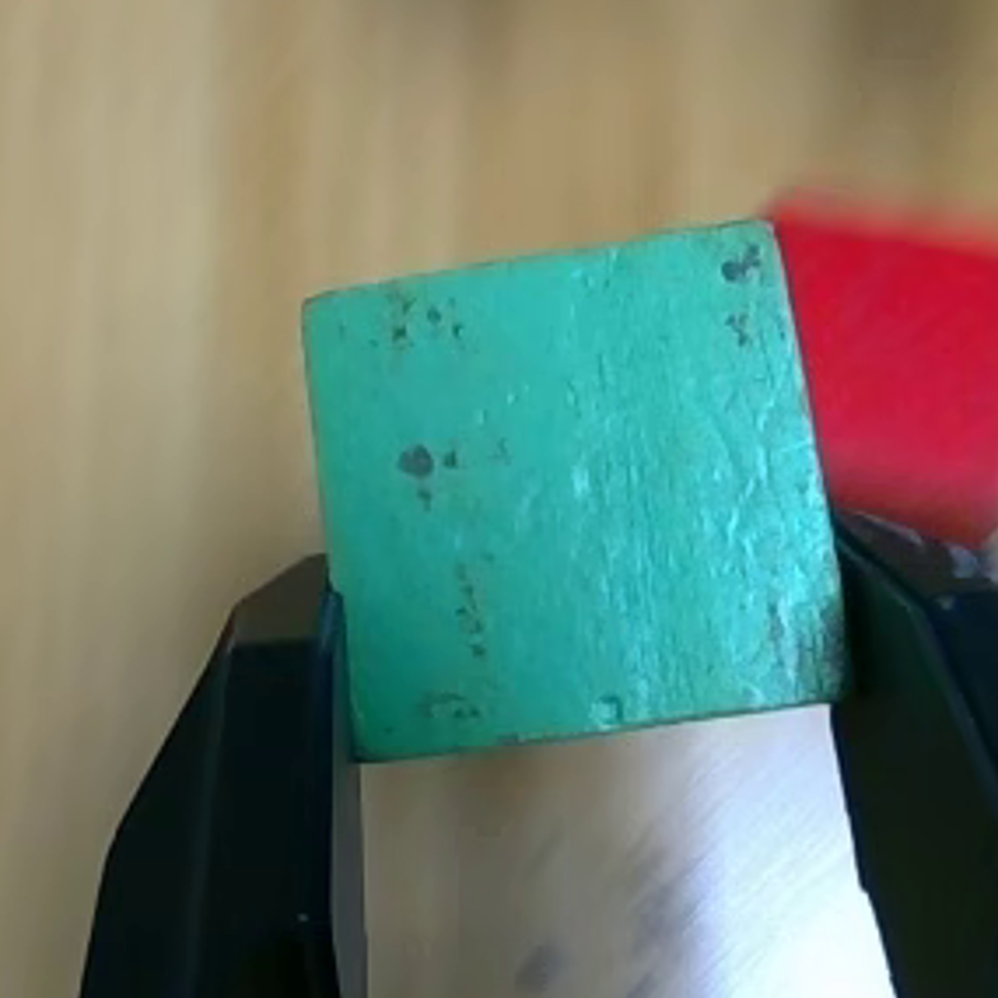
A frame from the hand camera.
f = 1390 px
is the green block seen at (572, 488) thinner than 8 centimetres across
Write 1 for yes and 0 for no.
1
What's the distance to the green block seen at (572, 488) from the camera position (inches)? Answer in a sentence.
The depth of the green block seen at (572, 488) is 4.6 inches.
